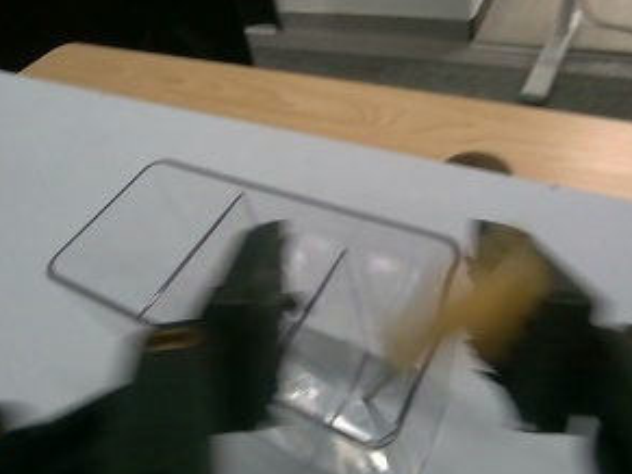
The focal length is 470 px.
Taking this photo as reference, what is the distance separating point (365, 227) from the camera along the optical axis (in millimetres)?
155

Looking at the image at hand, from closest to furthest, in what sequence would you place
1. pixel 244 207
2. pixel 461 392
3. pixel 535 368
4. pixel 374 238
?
pixel 535 368 < pixel 374 238 < pixel 244 207 < pixel 461 392

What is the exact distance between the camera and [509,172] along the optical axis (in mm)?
316

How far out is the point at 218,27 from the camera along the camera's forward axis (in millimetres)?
1420

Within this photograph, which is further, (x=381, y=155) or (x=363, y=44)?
(x=363, y=44)

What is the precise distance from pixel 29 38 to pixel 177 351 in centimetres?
124.9

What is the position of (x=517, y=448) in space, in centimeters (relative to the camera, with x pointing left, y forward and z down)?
(-8.3, 19.0, 8.7)

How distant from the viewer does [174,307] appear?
6.33 inches

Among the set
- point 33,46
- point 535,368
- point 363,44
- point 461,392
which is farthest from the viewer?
point 363,44

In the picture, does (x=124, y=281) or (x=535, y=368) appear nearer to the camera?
(x=535, y=368)

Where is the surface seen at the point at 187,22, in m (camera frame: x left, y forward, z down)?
(0.378, 1.412, -0.634)

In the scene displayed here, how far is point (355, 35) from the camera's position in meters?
1.80

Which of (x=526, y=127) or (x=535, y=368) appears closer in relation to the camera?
(x=535, y=368)

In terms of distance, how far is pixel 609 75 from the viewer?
1.39 m

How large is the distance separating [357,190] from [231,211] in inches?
5.79

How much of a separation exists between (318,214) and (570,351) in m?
0.10

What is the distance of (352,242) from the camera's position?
0.17 m

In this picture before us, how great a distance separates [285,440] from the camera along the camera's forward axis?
0.21 meters

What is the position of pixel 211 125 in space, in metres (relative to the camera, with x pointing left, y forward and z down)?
(0.084, 0.387, -0.091)

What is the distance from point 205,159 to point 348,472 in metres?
0.25

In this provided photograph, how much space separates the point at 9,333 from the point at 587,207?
1.126 ft

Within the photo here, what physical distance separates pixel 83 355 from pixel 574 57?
1678 millimetres

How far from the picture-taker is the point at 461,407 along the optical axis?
20.5 centimetres
